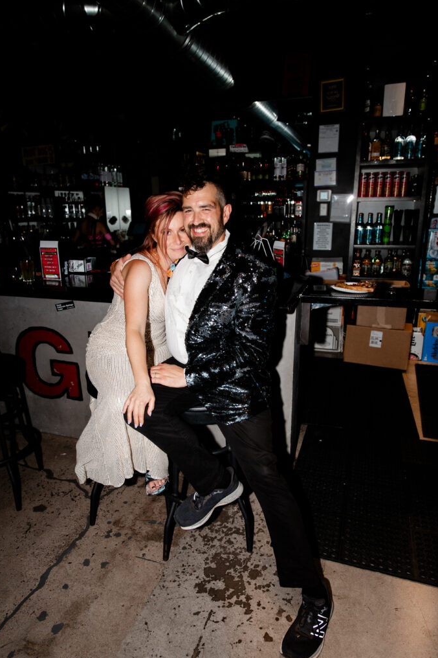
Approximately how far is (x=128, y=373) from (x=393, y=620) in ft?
5.05

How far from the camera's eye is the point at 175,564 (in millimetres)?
1823

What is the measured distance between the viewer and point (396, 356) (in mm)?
4046

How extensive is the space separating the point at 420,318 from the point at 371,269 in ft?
2.88

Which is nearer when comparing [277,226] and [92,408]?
[92,408]

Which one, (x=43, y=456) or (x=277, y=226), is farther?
(x=277, y=226)

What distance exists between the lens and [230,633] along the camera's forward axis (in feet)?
4.96

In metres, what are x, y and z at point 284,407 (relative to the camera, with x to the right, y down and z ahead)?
(0.40, 0.48, 2.34)

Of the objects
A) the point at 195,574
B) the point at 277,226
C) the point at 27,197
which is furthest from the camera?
the point at 27,197

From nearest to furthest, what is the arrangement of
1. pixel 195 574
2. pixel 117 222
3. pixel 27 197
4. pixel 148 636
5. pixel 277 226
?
pixel 148 636 < pixel 195 574 < pixel 277 226 < pixel 27 197 < pixel 117 222

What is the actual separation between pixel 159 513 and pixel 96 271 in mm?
1905

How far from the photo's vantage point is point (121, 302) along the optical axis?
77.7 inches

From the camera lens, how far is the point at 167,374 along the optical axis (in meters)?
1.64

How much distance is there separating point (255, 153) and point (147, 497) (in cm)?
558

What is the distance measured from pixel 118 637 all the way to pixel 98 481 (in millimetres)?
695

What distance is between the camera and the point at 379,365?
4159 mm

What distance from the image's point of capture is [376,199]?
14.9ft

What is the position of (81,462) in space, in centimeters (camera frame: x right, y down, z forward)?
(-74, 72, 205)

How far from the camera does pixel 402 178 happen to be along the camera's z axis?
14.6 ft

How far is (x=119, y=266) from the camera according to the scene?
6.90 ft

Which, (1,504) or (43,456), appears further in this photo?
(43,456)

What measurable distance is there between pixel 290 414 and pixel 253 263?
3.78 ft

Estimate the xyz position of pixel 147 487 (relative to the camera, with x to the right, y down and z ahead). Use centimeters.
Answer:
(-40, 89, 216)
